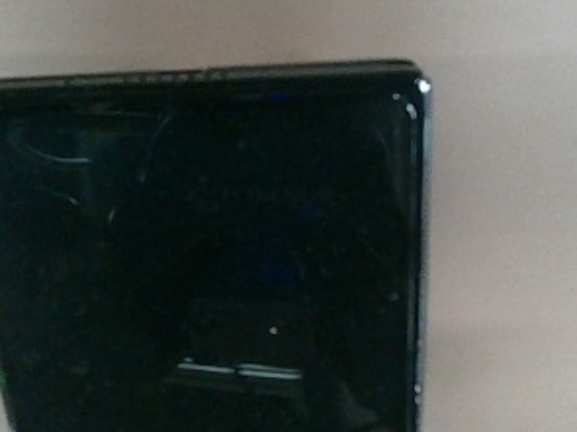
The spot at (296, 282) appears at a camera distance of twelve centimetres.
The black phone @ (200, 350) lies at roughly twelve centimetres from the camera.
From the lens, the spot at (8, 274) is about twelve centimetres away.
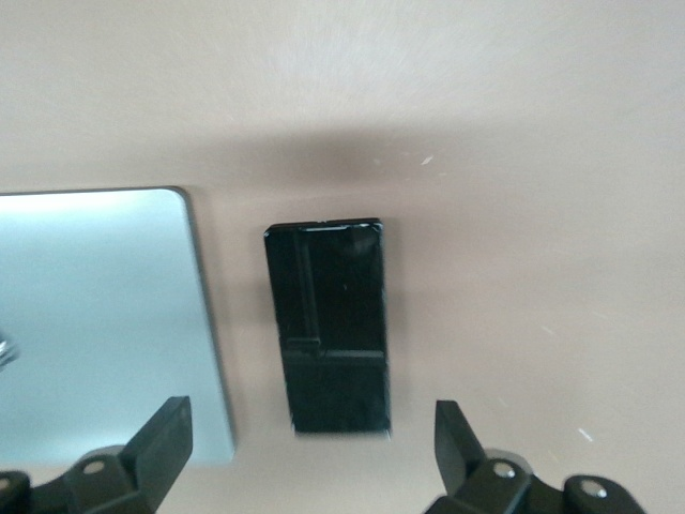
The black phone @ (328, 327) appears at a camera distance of twenty-six centimetres.
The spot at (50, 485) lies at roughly eleven centimetres from the camera.
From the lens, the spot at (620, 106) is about twenty-two centimetres away.
